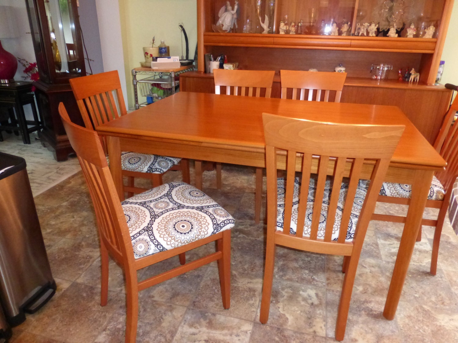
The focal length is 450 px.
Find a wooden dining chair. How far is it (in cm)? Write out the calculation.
Pixel: (242, 89)
Endpoints: (244, 70), (255, 221)
Size in the image = √((255 − 244)² + (221 − 70)²) = 151 px
Actual size ≈ 88.6 cm
Depth = focal length × actual size / size in the image = 450 × 88.6 / 151 = 264.0 cm
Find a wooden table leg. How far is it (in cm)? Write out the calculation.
Pixel: (408, 240)
Endpoints: (389, 319), (426, 171)
Size in the image = √((426 − 389)² + (319 − 171)²) = 153 px
Actual size ≈ 55.6 cm
Depth = focal length × actual size / size in the image = 450 × 55.6 / 153 = 163.5 cm
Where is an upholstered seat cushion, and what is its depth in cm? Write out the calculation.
Pixel: (172, 218)
Endpoints: (128, 223), (227, 212)
Size in the image = √((227 − 128)² + (223 − 212)²) = 100 px
Actual size ≈ 36.6 cm
Depth = focal length × actual size / size in the image = 450 × 36.6 / 100 = 164.7 cm
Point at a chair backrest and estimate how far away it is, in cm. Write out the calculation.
Pixel: (99, 189)
Endpoints: (61, 102), (127, 263)
Size in the image = √((127 − 61)² + (263 − 102)²) = 174 px
Actual size ≈ 55.2 cm
Depth = focal length × actual size / size in the image = 450 × 55.2 / 174 = 142.8 cm
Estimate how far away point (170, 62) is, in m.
3.62
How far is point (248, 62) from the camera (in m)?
3.72
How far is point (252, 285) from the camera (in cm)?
195.3
